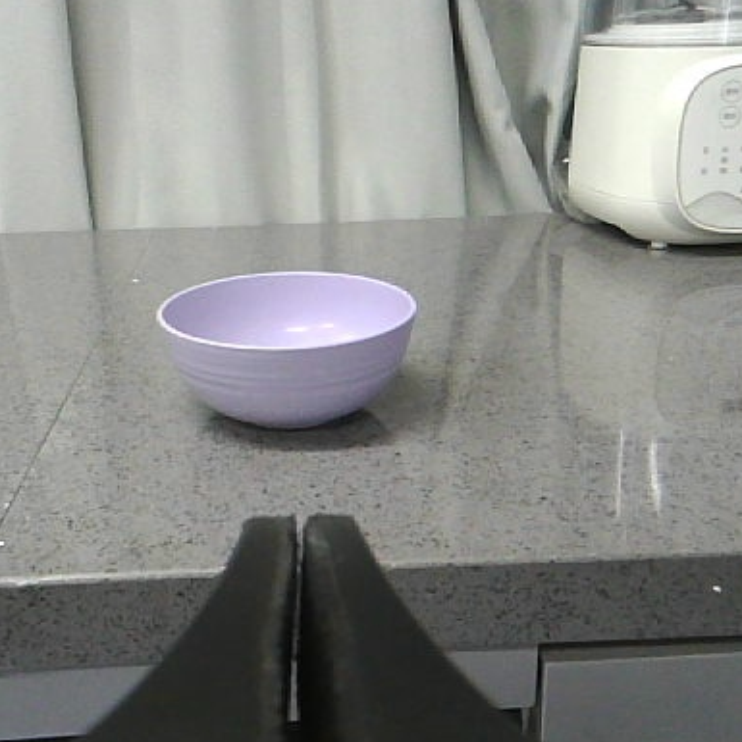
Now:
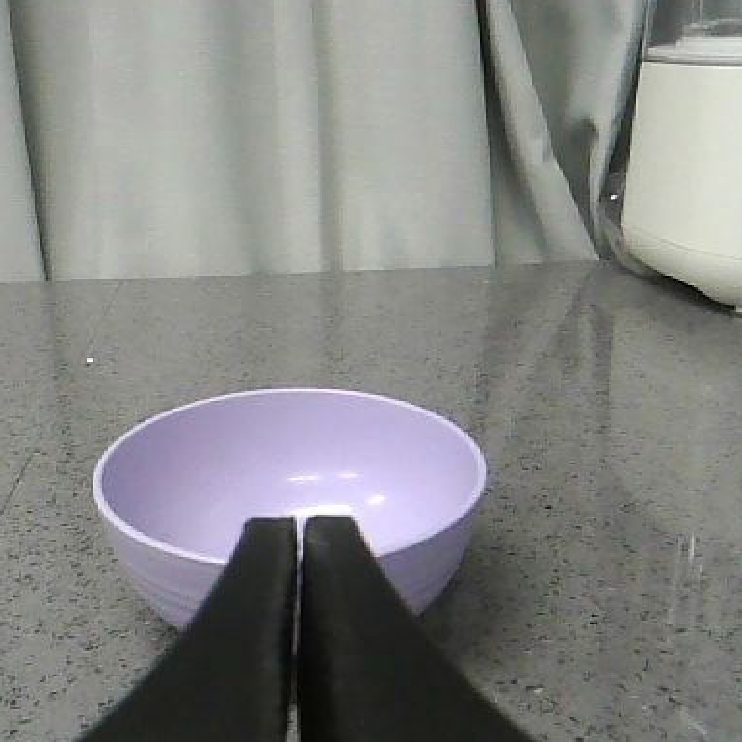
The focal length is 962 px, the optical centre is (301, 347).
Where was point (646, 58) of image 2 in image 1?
[584, 43]
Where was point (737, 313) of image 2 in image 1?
[652, 247]
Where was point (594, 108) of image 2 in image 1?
[548, 86]
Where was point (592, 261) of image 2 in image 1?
[547, 213]
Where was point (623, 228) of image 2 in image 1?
[569, 184]
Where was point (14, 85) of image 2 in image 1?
[69, 67]
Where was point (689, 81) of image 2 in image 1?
[614, 61]
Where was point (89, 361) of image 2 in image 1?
[135, 280]
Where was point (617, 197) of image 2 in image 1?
[568, 160]
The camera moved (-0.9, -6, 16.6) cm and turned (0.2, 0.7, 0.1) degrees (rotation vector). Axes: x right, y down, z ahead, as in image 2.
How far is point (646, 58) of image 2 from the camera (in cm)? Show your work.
Same point in image 1: (584, 43)
Lens distortion: small
With the camera's turn undone = (584, 43) rotated by (-0.2, -0.7, -0.1) degrees = (570, 47)
Parallax in x = 570 − 646 = -76 px
Pixels from centre = 570 − 301 = 269 px
Depth = (focal length × move right − pixels from centre × move ahead) / parallax = (962 × (-0.9) − 269 × 16.6) / (-76) = (-865.8 − 4465.4) / (-76) = -5331.2 / (-76) = 70.1 cm
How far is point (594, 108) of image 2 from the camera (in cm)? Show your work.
Same point in image 1: (548, 86)
Lens distortion: small
With the camera's turn undone = (548, 86) rotated by (-0.2, -0.7, -0.1) degrees = (535, 90)
Parallax in x = 535 − 594 = -59 px
Pixels from centre = 535 − 301 = 234 px
Depth = (focal length × move right − pixels from centre × move ahead) / parallax = (962 × (-0.9) − 234 × 16.6) / (-59) = (-865.8 − 3884.4) / (-59) = -4750.2 / (-59) = 80.5 cm
